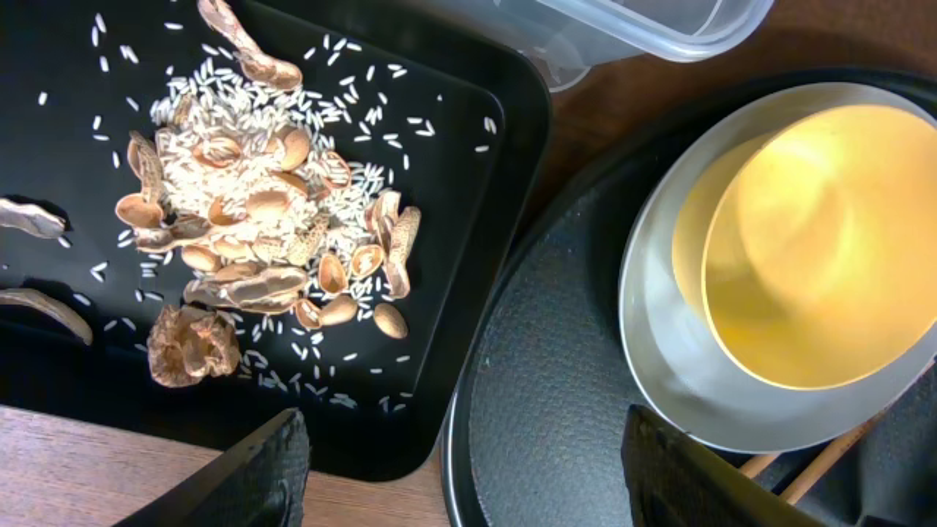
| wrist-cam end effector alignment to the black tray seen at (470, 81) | Right by 0.0 inches; up by 2.1 inches |
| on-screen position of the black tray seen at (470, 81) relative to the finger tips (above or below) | Above |
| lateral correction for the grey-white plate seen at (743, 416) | Right |
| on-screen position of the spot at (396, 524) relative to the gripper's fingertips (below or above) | Below |
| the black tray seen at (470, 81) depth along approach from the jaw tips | 5.9 inches |
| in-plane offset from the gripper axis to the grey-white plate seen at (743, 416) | Right by 6.0 inches; down by 4.6 inches |
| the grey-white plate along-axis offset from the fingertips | 5.0 inches |
